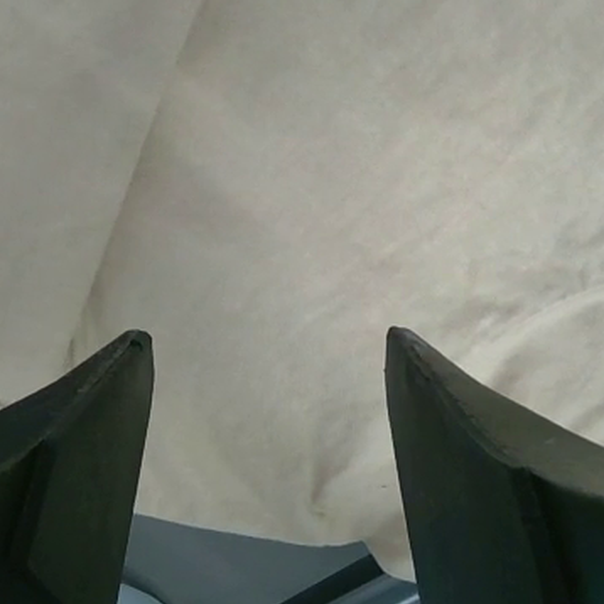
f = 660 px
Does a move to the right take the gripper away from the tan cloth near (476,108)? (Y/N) N
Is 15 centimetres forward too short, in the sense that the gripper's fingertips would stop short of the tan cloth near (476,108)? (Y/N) N
